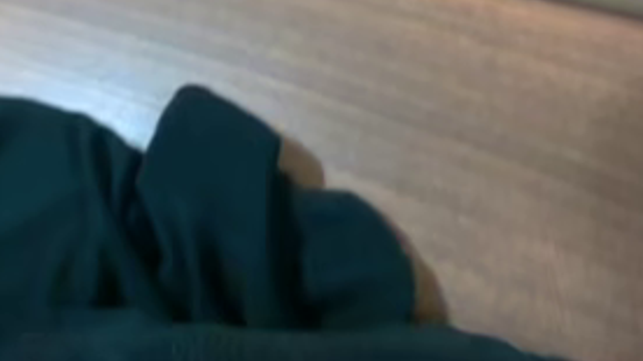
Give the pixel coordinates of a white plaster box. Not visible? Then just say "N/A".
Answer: N/A
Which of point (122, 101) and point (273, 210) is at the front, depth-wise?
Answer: Point (273, 210) is nearer the lens.
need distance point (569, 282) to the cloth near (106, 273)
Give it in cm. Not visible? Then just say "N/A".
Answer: Somewhere around 25.1 centimetres.
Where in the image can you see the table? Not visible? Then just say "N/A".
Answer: (527, 122)
